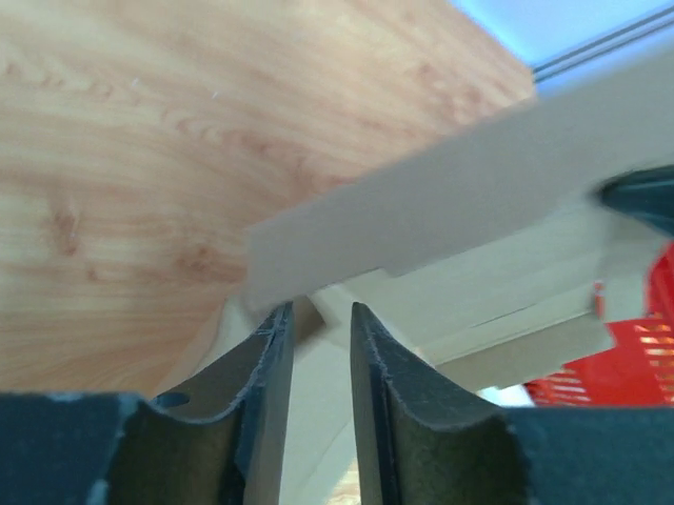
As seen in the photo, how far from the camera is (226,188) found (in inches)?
13.95

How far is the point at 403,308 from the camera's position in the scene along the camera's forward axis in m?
0.252

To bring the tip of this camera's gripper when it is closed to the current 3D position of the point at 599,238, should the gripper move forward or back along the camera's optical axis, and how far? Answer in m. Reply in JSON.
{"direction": "forward", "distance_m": 0.077}

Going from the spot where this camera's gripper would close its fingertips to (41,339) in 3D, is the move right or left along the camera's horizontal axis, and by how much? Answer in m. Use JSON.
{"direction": "left", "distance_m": 0.161}

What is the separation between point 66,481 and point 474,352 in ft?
1.100

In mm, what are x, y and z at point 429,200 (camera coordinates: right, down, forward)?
(24, -14, 123)

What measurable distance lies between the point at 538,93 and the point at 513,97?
0.597ft

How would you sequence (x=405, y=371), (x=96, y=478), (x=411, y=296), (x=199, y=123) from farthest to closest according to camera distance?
(x=199, y=123) → (x=411, y=296) → (x=405, y=371) → (x=96, y=478)

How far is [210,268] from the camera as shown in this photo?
1.088ft

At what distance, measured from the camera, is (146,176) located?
0.310m

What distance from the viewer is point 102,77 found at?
29.9 cm

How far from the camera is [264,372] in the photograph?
8.8 cm

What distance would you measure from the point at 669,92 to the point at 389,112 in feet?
1.439

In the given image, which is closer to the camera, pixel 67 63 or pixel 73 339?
pixel 73 339

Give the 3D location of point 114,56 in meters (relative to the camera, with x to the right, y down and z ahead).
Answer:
(-0.153, -0.135, 0.307)

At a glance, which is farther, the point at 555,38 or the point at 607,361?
the point at 555,38

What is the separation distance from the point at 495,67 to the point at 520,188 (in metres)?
0.743

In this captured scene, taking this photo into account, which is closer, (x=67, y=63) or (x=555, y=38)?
(x=67, y=63)

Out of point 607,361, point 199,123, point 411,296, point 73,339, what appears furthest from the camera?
point 607,361

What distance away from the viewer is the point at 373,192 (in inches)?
5.10

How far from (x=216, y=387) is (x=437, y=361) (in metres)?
0.285

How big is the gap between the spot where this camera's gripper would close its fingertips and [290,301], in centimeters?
1.4

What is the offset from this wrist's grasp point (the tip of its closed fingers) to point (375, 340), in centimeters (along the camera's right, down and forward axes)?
(1.4, 0.2, -4.0)

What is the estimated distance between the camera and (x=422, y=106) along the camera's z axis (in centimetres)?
57.9

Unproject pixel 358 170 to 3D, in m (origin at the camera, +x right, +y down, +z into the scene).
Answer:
(0.022, -0.084, 0.470)

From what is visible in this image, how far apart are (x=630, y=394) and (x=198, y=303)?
43.3cm

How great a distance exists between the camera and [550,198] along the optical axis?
11.2cm
